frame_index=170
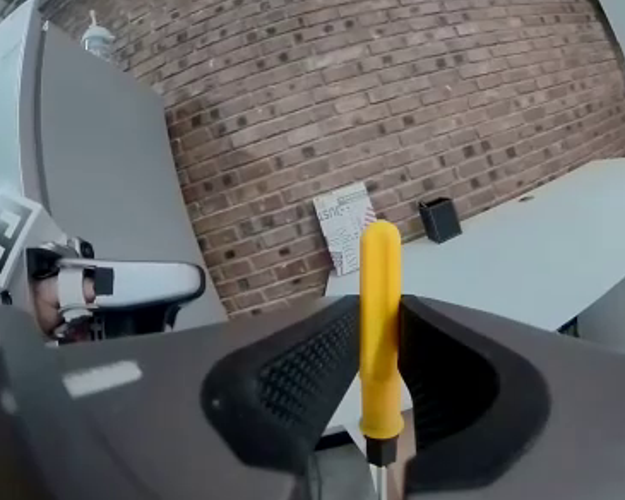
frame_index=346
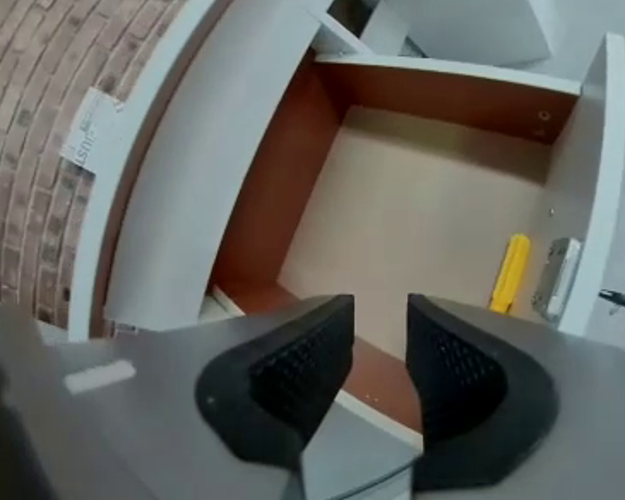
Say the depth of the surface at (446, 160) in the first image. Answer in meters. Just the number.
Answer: 0.789
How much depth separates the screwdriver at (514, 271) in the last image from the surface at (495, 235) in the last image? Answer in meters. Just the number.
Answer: 0.033
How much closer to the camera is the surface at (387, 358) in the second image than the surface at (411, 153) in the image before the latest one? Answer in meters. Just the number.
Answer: 0.516
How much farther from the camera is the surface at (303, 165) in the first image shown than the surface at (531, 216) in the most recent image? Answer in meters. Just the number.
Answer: 0.654
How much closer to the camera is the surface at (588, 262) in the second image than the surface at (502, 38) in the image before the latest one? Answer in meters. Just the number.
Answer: 0.535
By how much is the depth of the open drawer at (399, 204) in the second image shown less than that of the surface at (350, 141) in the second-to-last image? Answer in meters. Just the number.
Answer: 0.528
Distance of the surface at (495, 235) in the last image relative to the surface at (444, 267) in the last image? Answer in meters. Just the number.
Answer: 0.065
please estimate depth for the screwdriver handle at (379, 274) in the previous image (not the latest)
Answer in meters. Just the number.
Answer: 0.118
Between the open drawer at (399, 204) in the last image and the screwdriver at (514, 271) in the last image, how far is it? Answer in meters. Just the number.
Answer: 0.145
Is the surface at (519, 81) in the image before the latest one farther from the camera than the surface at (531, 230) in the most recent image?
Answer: yes
